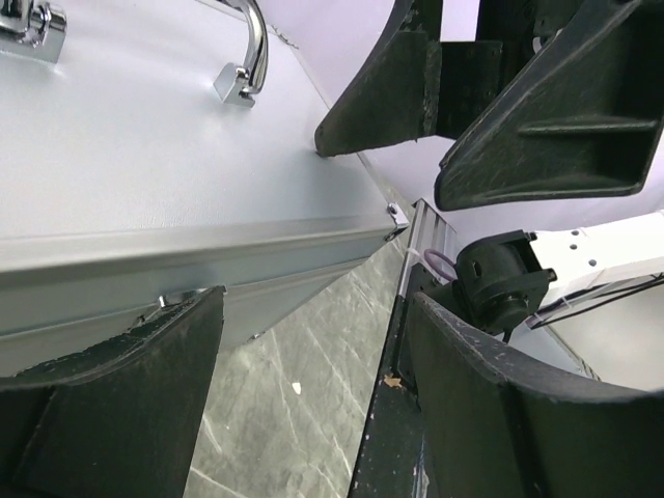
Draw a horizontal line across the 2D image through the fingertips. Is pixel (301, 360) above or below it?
Below

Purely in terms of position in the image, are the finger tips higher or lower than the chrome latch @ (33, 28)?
Lower

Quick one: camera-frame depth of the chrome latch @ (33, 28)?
Around 0.117m

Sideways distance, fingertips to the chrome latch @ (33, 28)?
0.081m left

